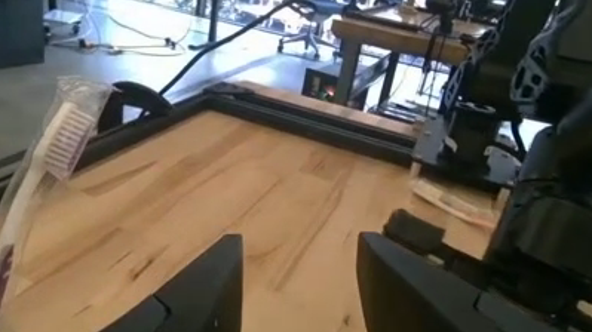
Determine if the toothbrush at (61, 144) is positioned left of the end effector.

Yes.

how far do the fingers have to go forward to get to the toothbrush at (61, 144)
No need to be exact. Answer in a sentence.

In the gripper's forward direction, the gap from the tips to the toothbrush at (61, 144) measures 10 centimeters.

